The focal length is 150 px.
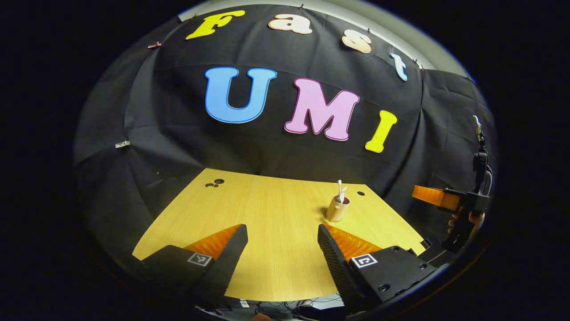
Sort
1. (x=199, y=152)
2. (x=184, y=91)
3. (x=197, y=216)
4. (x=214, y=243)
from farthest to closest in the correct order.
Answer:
(x=199, y=152) → (x=184, y=91) → (x=197, y=216) → (x=214, y=243)

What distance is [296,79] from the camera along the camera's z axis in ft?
1.767

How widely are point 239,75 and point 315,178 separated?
750 mm

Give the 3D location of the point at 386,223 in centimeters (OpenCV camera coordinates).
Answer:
(47.0, 31.0, 47.8)

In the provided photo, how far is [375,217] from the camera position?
21.19 inches

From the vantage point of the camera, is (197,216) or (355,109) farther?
(355,109)

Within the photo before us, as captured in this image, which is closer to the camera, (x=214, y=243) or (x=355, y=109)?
(x=214, y=243)

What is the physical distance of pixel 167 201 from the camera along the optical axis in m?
0.543

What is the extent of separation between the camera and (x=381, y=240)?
1.221 feet

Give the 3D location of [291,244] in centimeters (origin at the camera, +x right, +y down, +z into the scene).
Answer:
(2.3, 28.6, 38.6)

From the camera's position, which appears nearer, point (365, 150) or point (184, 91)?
point (184, 91)

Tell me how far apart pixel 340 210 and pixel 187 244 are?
0.538m

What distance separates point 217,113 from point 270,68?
341mm

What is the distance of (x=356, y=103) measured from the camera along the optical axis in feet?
1.976

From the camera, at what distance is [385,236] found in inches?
15.36

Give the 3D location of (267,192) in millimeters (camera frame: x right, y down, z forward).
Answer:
(-82, 155, 664)

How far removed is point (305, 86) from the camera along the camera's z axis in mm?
556

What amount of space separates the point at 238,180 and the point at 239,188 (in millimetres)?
79

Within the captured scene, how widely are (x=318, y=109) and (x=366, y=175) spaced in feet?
1.924

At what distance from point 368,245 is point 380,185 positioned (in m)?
1.040

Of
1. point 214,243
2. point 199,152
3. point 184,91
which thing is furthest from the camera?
point 199,152

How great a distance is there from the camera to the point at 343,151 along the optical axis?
2.428 feet

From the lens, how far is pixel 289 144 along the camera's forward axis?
2.308ft
